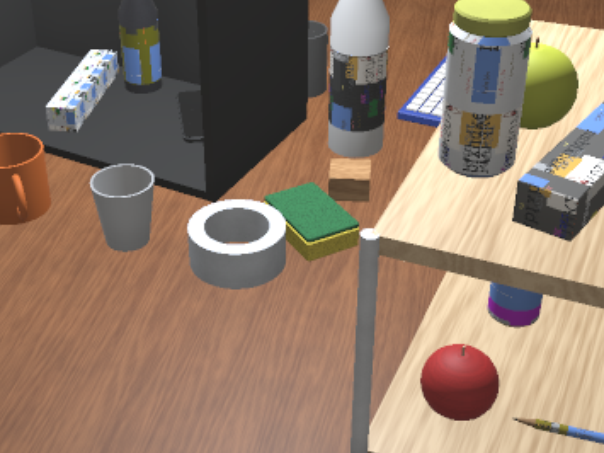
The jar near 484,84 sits 2.7 feet from the camera.
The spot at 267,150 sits 4.6 feet from the camera.
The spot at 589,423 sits 3.2 feet from the camera.
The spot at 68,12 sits 5.3 feet from the camera.
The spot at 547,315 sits 3.6 feet from the camera.
